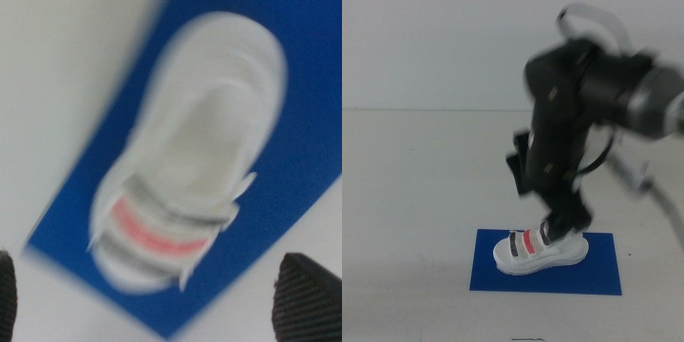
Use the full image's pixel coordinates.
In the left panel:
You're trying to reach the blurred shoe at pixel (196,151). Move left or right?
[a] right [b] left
a
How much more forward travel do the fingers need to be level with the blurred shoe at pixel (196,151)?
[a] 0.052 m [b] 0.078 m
b
